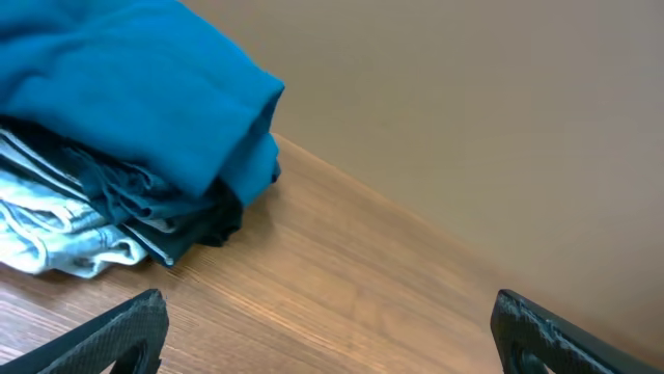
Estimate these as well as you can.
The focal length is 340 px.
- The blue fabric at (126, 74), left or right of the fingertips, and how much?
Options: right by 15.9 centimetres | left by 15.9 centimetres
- left by 15.9 centimetres
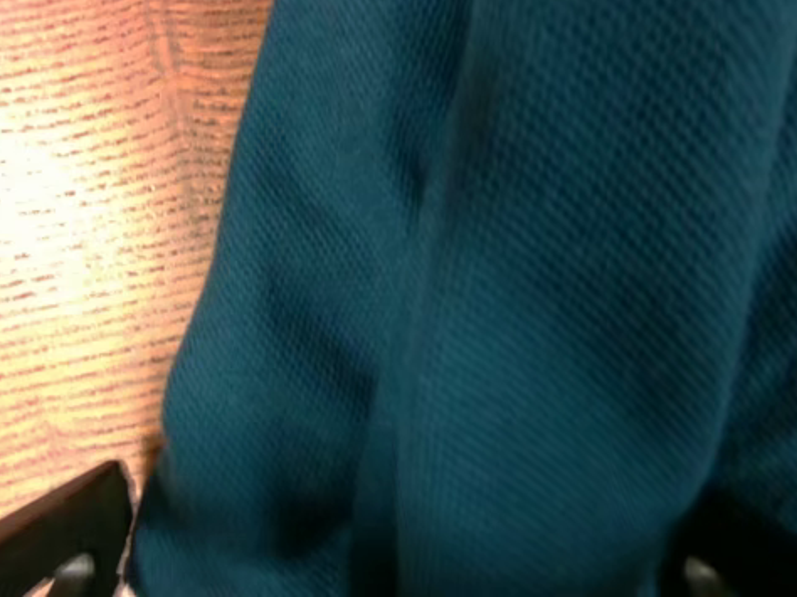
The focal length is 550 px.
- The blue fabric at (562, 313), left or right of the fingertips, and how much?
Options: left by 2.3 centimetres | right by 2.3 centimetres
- right by 2.3 centimetres
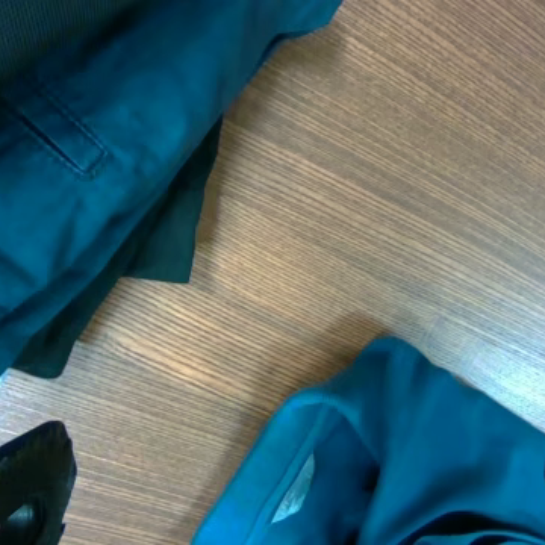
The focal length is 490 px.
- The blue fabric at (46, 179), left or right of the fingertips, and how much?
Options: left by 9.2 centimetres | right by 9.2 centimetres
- left by 9.2 centimetres
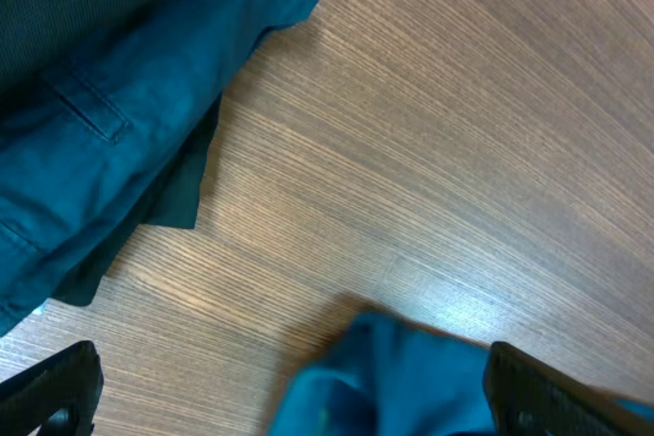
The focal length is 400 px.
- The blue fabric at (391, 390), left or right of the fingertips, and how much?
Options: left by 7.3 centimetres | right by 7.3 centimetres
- right by 7.3 centimetres
